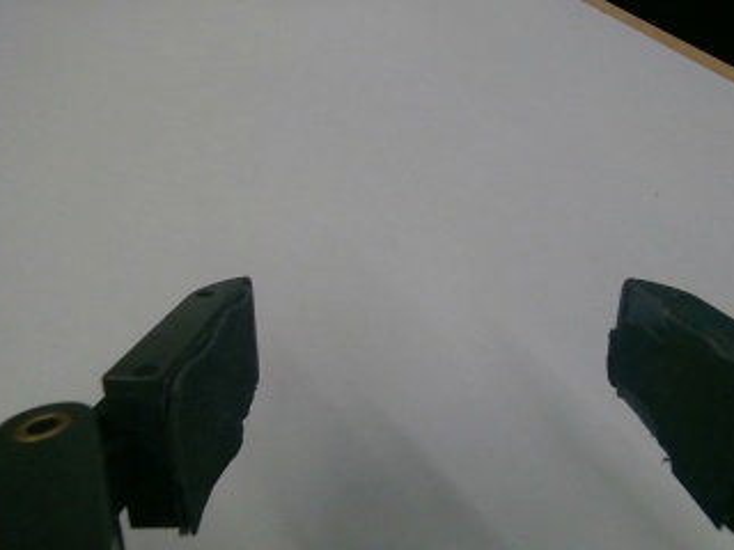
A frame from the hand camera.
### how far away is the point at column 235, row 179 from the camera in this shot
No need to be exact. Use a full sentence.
The point at column 235, row 179 sits 191 millimeters from the camera.

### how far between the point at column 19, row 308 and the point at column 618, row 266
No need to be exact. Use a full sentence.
The 3D distance between the point at column 19, row 308 and the point at column 618, row 266 comes to 201 millimeters.

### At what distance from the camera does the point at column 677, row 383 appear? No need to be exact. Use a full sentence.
Along the camera's viewing axis, the point at column 677, row 383 is 75 millimeters out.

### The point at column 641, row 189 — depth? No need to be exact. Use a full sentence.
The depth of the point at column 641, row 189 is 228 millimeters.

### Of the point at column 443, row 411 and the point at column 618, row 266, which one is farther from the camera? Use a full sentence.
Between the point at column 443, row 411 and the point at column 618, row 266, the one that lies farther from the camera is the point at column 618, row 266.

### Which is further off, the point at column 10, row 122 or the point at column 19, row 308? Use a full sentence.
Of the point at column 10, row 122 and the point at column 19, row 308, the more distant from the viewpoint is the point at column 10, row 122.

